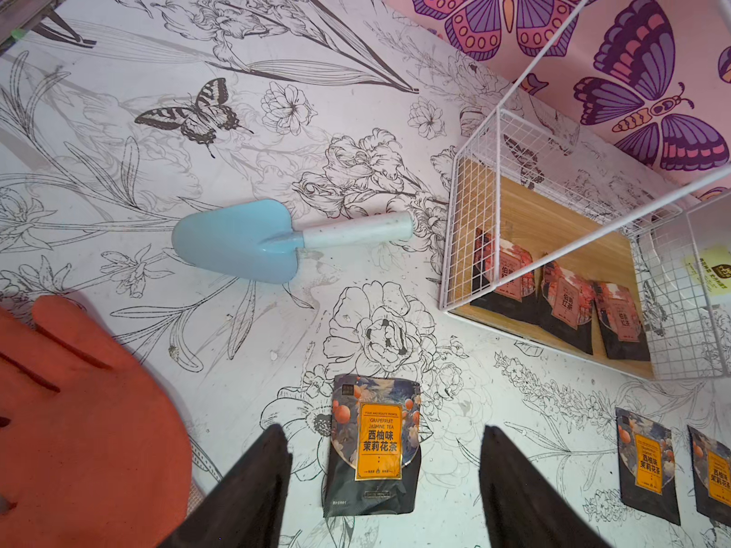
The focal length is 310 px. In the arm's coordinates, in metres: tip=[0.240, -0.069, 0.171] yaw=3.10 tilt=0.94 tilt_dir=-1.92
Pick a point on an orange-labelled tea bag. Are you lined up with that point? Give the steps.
Orange-labelled tea bag: pixel (374, 441)
Spot straight below the gripper: (305, 424)
Gap right in the picture: about 0.053 m
Gap up in the picture: about -0.013 m
Picture right, in the arm's axes = (cos(yaw), sin(yaw)) = (cos(3.10), sin(3.10)) = (-0.999, 0.042)
Picture up, in the arm's axes = (-sin(yaw), cos(yaw)) = (-0.042, -0.999)
Move = gap right * picture right + gap up * picture up = 0.053 * (-0.999, 0.042) + (-0.013) * (-0.042, -0.999) = (-0.052, 0.015) m
Goal = tip + move = (0.240, -0.069) + (-0.052, 0.015) = (0.188, -0.054) m
Length of the move = sqrt((-0.052)^2 + 0.015^2) = 0.054 m
Lined up (within 0.02 m)? 0.054 >= 0.02, so no
